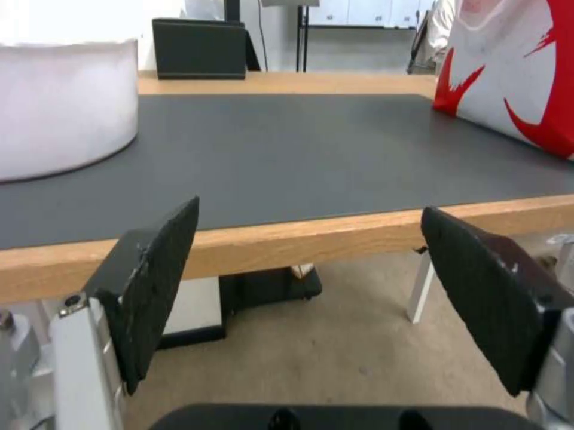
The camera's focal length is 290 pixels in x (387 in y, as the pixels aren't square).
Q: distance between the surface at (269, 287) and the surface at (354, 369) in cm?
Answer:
45.4 cm
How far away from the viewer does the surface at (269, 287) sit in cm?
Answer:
133.2 cm
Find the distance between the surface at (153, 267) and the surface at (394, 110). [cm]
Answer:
55.9 cm
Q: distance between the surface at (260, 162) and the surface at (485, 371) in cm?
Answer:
122.9 cm
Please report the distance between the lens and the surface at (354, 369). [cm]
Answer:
109.4 cm
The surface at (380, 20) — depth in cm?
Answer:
288.6 cm
